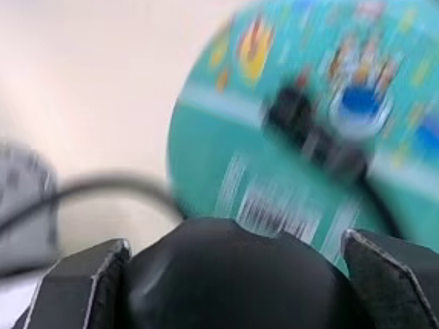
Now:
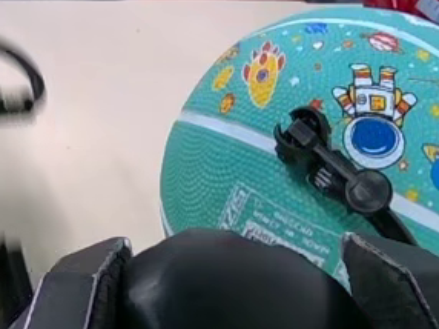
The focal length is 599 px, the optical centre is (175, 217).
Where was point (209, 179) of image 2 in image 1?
[209, 153]
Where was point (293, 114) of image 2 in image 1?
[284, 88]
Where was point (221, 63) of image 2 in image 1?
[216, 43]
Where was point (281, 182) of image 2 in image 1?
[275, 154]
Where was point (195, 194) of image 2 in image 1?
[197, 168]
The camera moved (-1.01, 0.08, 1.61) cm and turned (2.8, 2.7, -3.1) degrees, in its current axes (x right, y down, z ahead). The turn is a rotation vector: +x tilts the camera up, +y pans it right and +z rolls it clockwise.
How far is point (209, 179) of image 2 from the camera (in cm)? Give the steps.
Same point in image 1: (209, 153)
Lens distortion: small
With the camera's turn undone = (209, 153) rotated by (-2.8, -2.7, 3.1) degrees = (183, 184)
Parallax in x = 183 − 209 = -26 px
Pixels from centre = 183 − 175 = 8 px
Depth = (focal length × move right − pixels from centre × move ahead) ÷ parallax = (599 × (-1.01) − 8 × 1.61) ÷ (-26) = (-604.99 − 12.88) ÷ (-26) = -617.87 ÷ (-26) = 23.8 cm
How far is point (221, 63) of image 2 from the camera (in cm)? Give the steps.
Same point in image 1: (216, 43)
Lens distortion: small
With the camera's turn undone = (216, 43) rotated by (-2.8, -2.7, 3.1) degrees = (196, 76)
Parallax in x = 196 − 221 = -25 px
Pixels from centre = 196 − 175 = 21 px
Depth = (focal length × move right − pixels from centre × move ahead) ÷ parallax = (599 × (-1.01) − 21 × 1.61) ÷ (-25) = (-604.99 − 33.81) ÷ (-25) = -638.8 ÷ (-25) = 25.6 cm
